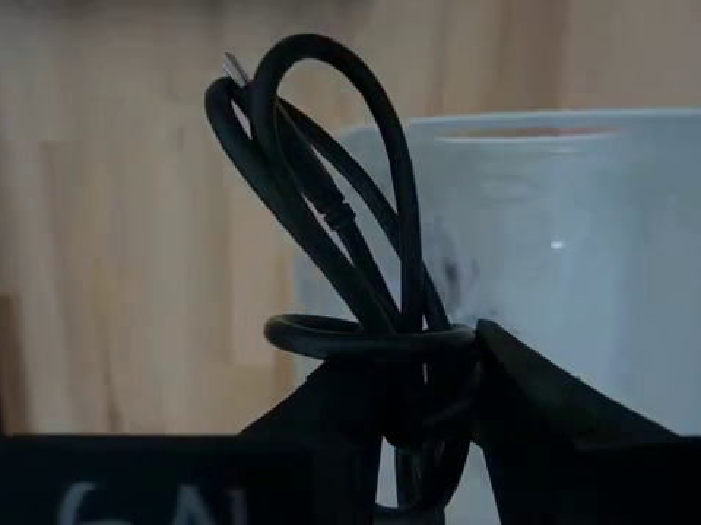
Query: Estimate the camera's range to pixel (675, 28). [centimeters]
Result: 17.4 centimeters.
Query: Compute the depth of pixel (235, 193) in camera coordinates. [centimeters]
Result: 22.5 centimeters.
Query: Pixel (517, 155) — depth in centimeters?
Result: 18.9 centimeters.
